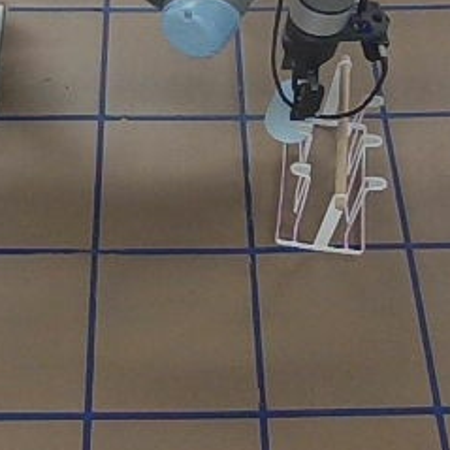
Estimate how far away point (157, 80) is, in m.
1.219
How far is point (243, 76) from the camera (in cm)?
122.5
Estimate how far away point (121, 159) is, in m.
1.142
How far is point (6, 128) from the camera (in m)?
1.172
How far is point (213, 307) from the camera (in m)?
1.016
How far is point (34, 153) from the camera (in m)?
1.148
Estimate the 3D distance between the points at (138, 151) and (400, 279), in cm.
45.2
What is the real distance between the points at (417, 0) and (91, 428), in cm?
94.2
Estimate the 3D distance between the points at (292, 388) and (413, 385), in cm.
16.7
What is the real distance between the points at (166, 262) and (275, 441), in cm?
29.1
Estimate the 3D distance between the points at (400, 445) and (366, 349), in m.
0.129
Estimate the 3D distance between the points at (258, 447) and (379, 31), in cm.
56.8
